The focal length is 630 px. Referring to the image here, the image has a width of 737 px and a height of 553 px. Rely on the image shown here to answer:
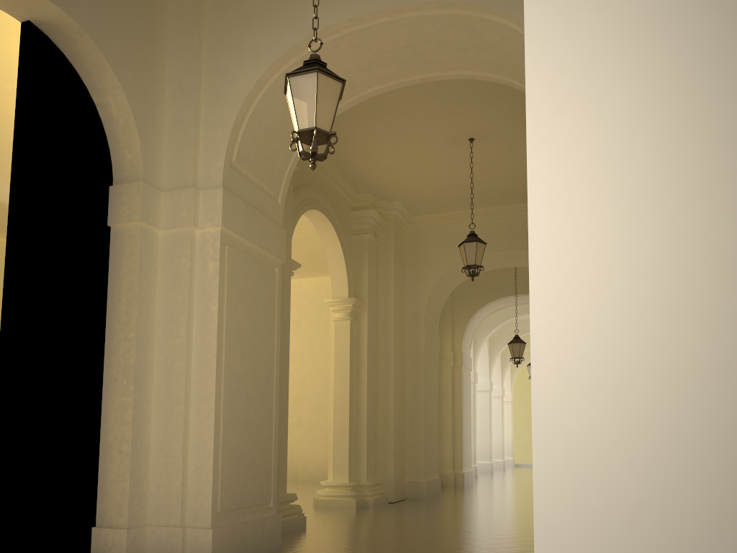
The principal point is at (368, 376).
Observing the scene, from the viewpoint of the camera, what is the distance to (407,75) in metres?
7.46

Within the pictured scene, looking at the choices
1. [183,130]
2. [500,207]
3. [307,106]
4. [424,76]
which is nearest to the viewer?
[307,106]

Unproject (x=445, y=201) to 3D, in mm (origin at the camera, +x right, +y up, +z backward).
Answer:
(1691, 3877, -13902)

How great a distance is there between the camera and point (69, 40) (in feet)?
19.8

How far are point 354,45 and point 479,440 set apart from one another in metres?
22.2

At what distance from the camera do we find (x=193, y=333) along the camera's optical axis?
6.70m

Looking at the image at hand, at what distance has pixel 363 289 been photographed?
1341 centimetres

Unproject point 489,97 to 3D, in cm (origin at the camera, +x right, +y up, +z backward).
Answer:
(186, 430, -971)

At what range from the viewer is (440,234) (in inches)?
583

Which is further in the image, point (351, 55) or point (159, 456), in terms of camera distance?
point (351, 55)

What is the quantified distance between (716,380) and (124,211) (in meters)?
6.66

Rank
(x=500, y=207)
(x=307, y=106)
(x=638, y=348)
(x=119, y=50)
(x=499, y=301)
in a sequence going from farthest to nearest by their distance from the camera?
(x=499, y=301) > (x=500, y=207) > (x=119, y=50) > (x=307, y=106) > (x=638, y=348)

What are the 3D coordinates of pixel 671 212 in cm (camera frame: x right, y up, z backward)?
(49, 27, -103)

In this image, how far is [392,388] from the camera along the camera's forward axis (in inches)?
543

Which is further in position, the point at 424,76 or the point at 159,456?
the point at 424,76

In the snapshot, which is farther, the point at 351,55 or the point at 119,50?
the point at 351,55

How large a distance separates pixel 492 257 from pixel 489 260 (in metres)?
0.21

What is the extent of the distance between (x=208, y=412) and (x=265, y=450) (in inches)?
45.7

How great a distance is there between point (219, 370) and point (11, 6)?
12.3ft

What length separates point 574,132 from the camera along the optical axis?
110cm

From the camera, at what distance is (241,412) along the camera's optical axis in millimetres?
7016

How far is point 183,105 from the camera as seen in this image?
692 centimetres

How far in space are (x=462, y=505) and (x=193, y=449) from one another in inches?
311
